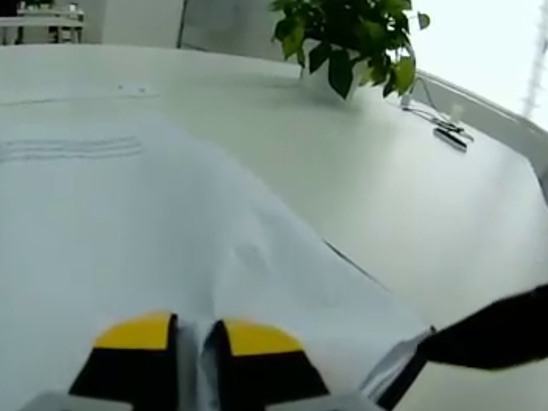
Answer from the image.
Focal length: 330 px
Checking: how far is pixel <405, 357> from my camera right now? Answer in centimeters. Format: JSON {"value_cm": 13.6}
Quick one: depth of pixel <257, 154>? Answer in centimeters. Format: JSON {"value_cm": 31.8}
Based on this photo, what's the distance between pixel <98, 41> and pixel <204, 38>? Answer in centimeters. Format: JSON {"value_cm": 133.1}
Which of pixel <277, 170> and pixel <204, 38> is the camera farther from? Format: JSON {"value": "pixel <204, 38>"}
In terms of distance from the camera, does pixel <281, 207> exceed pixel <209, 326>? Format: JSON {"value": true}
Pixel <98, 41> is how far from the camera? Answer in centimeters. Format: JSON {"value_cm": 211.6}
